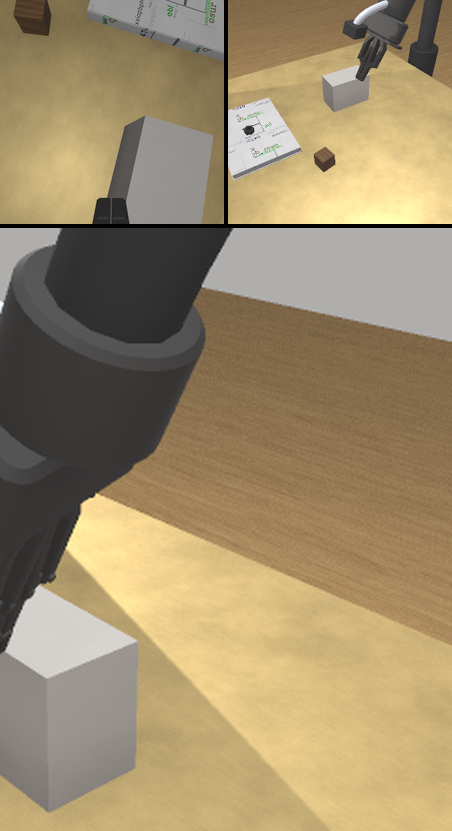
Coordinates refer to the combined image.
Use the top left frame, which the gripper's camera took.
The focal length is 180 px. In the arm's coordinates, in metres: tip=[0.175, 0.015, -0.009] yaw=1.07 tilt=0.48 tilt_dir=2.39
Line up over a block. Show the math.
Block: at (161, 172)
Going straight down, the gripper lands at: (101, 182)
Offset right in the picture ~ 0.035 m
Offset up in the picture ~ 0.021 m
Picture right, in the arm's axes = (cos(yaw), sin(yaw)) = (cos(1.07), sin(1.07)) = (0.480, 0.877)
Picture up, in the arm's axes = (-sin(yaw), cos(yaw)) = (-0.877, 0.480)
Move = offset right * picture right + offset up * picture up = 0.035 * (0.480, 0.877) + 0.021 * (-0.877, 0.480) = (-0.002, 0.041) m
Goal = tip + move = (0.175, 0.015) + (-0.002, 0.041) = (0.173, 0.056) m
Distance to move = sqrt((-0.002)**2 + 0.041**2) = 0.041 m
Already lined up (within 0.02 m)? 0.041 >= 0.02, so no
